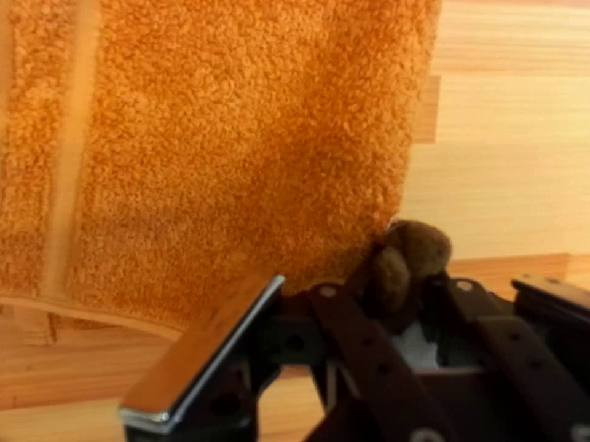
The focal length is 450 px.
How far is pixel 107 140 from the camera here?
16.8 cm

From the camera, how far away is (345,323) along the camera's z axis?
0.109 metres

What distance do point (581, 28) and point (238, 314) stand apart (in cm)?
20.7

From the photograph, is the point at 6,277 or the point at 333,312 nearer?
the point at 333,312

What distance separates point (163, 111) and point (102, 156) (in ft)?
0.090

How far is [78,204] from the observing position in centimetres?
17.3

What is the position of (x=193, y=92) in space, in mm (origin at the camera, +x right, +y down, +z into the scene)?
(-36, -47, 167)

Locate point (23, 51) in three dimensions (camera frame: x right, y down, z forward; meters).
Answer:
(-0.092, -0.058, 0.161)

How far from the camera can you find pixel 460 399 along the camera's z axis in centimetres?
8.6

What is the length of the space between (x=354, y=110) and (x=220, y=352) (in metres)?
0.103

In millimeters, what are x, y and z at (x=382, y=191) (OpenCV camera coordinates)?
(34, -11, 172)

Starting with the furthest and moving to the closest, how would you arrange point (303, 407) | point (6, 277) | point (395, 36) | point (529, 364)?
point (6, 277), point (395, 36), point (303, 407), point (529, 364)

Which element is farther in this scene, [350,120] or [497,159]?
[497,159]

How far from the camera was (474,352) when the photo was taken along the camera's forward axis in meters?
0.098

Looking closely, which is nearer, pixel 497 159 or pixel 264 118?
pixel 264 118

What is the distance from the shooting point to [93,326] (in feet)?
0.674

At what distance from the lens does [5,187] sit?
0.576 feet

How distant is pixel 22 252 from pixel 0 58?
0.071m

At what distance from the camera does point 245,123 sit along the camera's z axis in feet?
0.561

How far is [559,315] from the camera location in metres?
0.109

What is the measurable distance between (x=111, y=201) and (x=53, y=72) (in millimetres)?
48

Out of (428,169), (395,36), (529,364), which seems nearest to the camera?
(529,364)

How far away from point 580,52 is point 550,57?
0.052 ft
